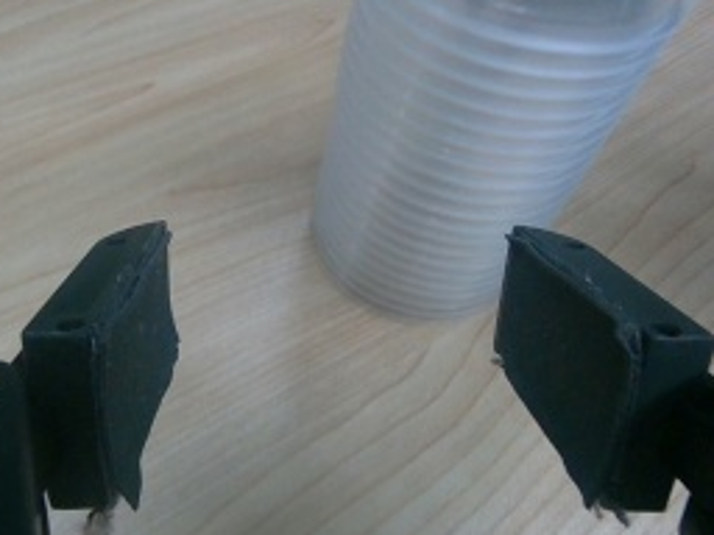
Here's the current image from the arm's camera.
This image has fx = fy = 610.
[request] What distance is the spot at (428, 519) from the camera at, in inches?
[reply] 6.1 inches
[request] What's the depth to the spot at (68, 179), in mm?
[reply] 201 millimeters
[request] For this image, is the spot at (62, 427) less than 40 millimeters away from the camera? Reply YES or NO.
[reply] NO
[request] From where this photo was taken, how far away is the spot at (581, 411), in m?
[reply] 0.086 meters
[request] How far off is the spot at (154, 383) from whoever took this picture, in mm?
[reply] 88 millimeters
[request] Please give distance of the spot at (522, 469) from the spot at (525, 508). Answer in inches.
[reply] 0.4 inches
